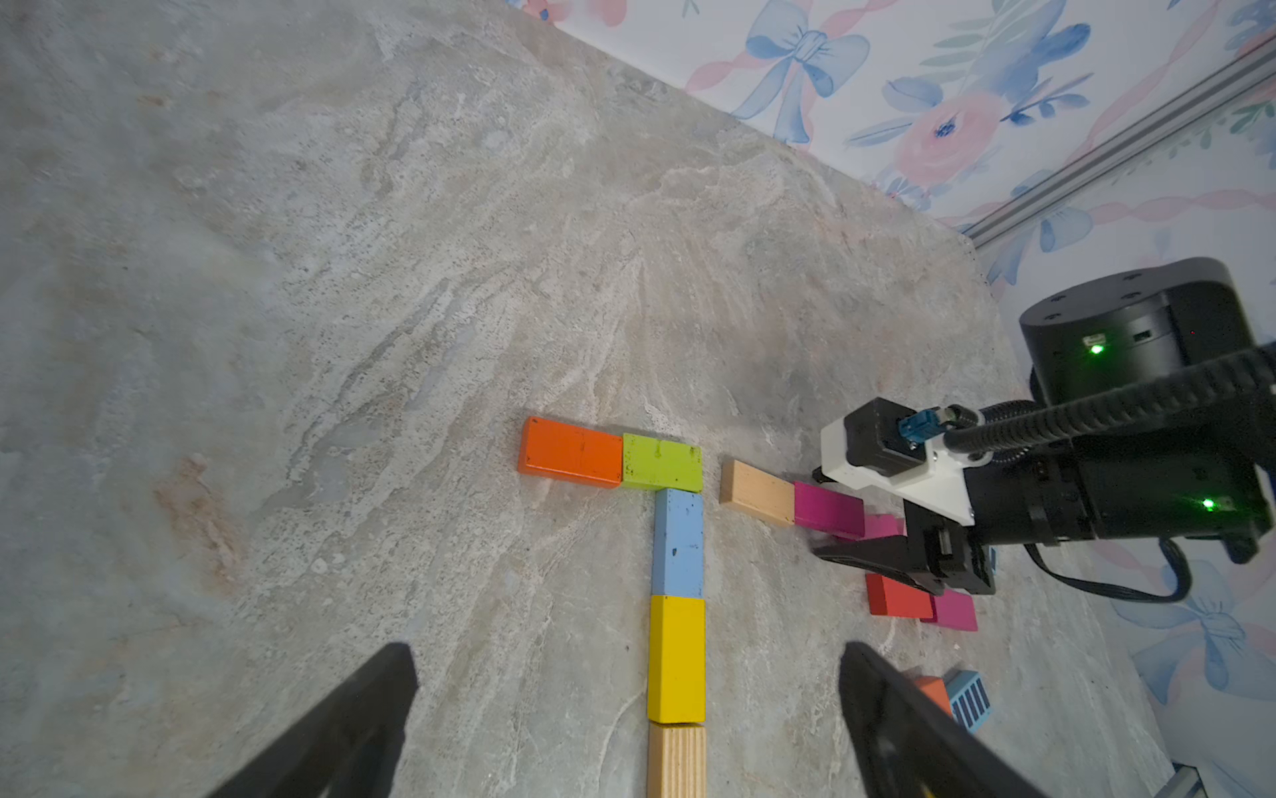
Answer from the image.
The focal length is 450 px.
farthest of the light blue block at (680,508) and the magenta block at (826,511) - The magenta block
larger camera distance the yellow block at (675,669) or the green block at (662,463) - The green block
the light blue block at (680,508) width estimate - 3.1 cm
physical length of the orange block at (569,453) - 6.1 cm
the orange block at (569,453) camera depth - 25.9 cm
